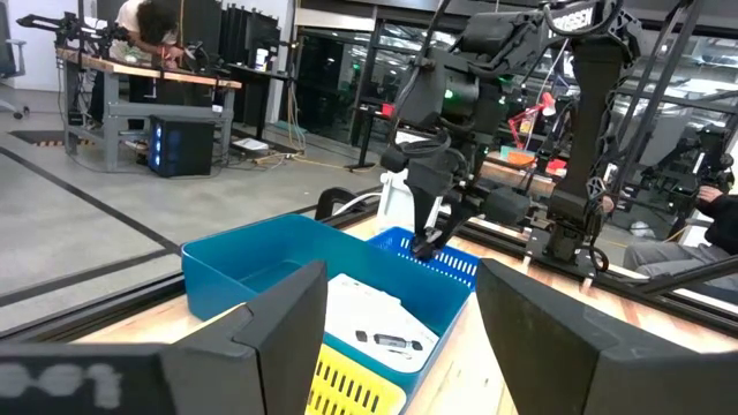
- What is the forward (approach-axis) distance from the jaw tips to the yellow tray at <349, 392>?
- around 113 mm
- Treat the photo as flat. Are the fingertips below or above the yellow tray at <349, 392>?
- above
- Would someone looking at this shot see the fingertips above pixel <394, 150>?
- no
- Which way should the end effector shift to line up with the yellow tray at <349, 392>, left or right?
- left
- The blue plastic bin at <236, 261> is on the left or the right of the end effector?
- left
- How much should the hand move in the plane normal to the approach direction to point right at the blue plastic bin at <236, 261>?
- 166 mm to the left; 145 mm down
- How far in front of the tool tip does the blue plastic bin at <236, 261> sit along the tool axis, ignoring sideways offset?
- around 287 mm
